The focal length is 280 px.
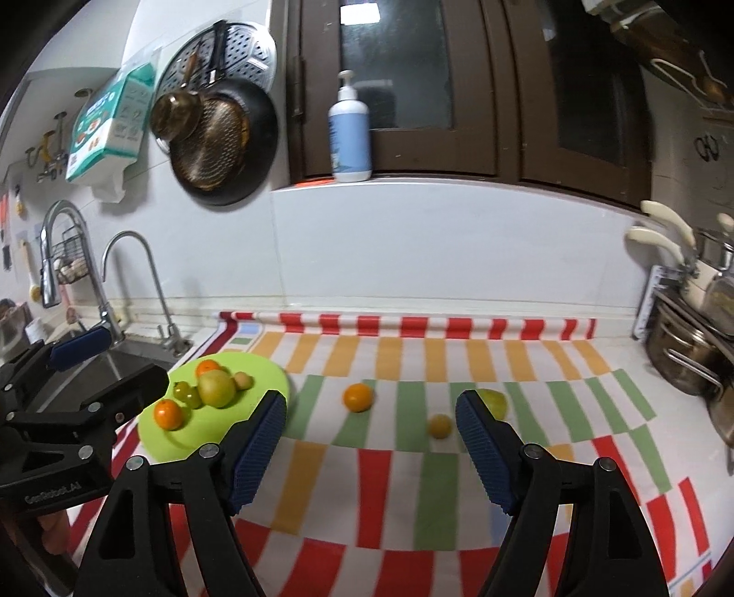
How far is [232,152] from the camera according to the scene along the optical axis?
0.34 metres

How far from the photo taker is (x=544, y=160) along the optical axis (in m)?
0.38

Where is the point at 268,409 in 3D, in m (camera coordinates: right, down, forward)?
(-0.039, 0.036, 0.099)

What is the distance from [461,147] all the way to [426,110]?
9.0 centimetres

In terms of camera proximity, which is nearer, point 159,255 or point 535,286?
point 535,286

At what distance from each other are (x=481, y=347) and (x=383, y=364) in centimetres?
16.4

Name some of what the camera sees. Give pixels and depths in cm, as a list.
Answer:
- green apple (495, 401): 27.1 cm
- yellow-green pear (215, 389): 30.3 cm
- orange (169, 413): 26.6 cm
- lime green plate (262, 380): 36.4 cm
- small yellow fruit (441, 425): 27.9 cm

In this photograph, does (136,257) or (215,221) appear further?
(136,257)

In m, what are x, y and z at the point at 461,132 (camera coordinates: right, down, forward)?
(0.153, -0.309, 0.385)

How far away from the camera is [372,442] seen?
287 mm

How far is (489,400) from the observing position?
27.4 centimetres

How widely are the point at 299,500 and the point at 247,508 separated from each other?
5.3 cm

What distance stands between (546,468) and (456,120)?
497mm

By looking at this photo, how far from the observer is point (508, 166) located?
398 millimetres

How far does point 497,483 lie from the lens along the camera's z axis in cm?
6.9

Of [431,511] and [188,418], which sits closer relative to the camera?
[431,511]

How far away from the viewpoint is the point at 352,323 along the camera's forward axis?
46.7cm

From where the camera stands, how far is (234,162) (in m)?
0.35
